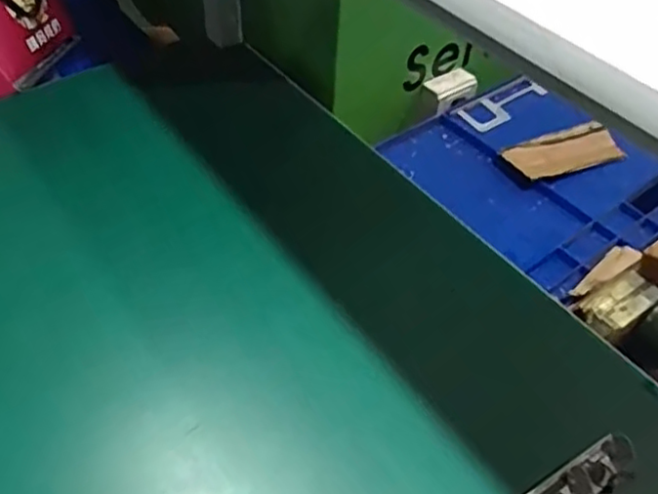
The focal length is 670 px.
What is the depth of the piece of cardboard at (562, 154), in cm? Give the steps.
Opposite edges: (513, 167), (612, 138)
Physical size ~ 13.9 cm
Apparent size = sqrt((612 - 513)**2 + (167 - 138)**2) = 103 px
Distance from the camera = focal length * physical size / apparent size = 670 * 13.9 / 103 = 90.4 cm
